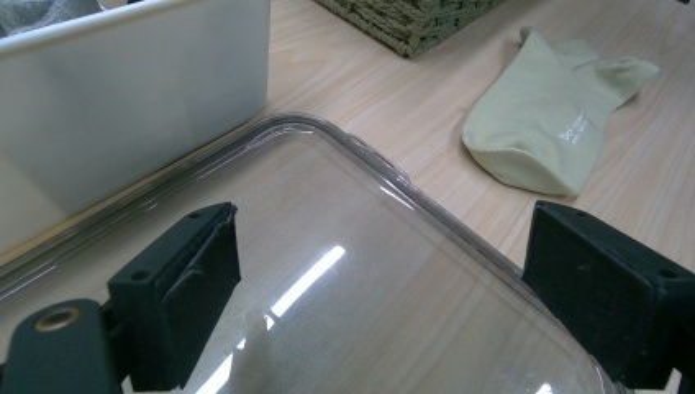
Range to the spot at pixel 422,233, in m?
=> The distance from the camera to the spot at pixel 422,233 is 0.164 m.
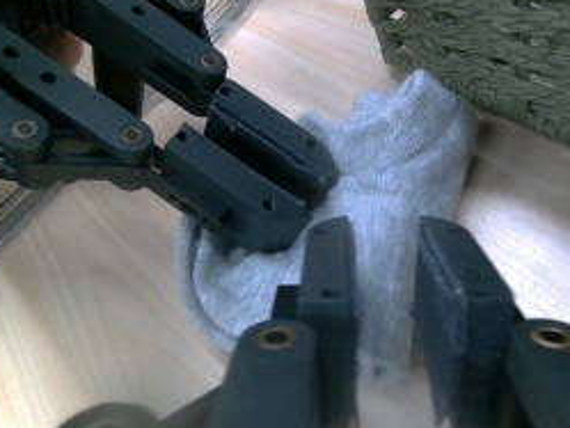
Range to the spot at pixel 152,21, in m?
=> The distance from the camera to the spot at pixel 152,21 is 0.142 m.
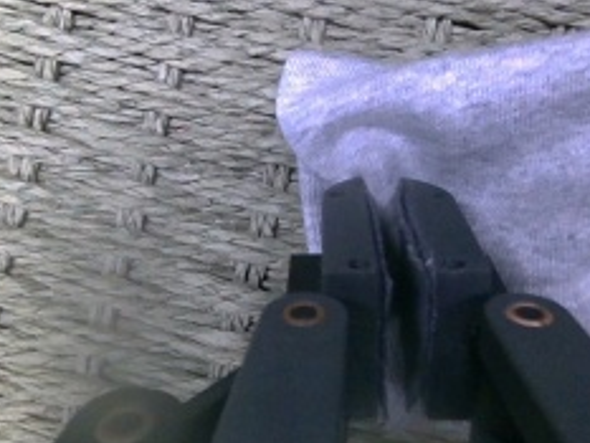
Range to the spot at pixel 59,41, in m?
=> The distance from the camera to the spot at pixel 59,41 is 0.114 m.
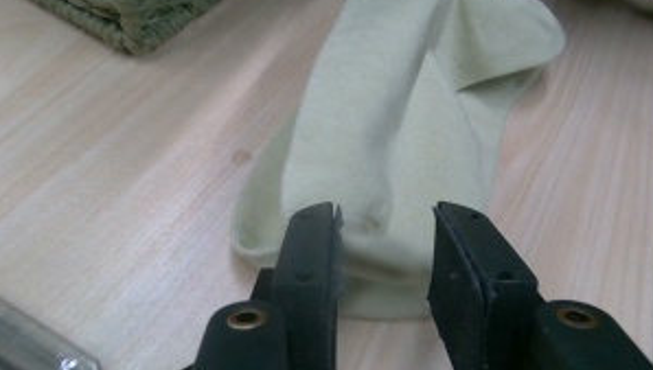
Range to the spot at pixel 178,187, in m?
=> The distance from the camera to the spot at pixel 178,187 is 0.144 m.
